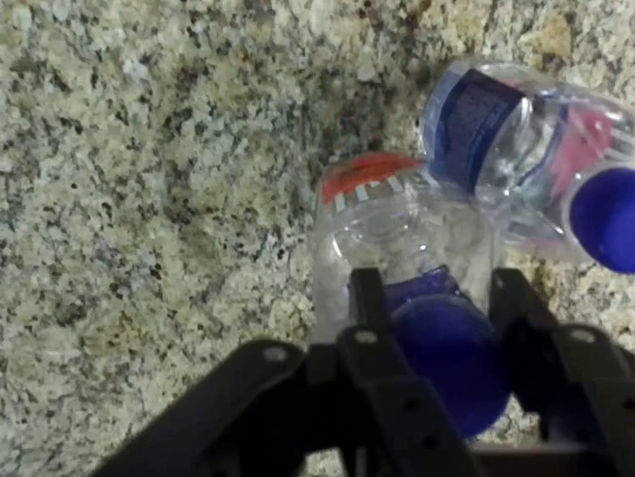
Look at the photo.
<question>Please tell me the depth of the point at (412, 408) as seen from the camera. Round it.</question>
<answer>I'd say 0.10 m.</answer>
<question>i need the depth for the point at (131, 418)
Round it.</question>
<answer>0.42 m.</answer>
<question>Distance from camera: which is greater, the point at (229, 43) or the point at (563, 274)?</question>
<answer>Probably the point at (563, 274).</answer>
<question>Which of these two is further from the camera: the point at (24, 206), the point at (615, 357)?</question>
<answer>The point at (24, 206), by depth.</answer>
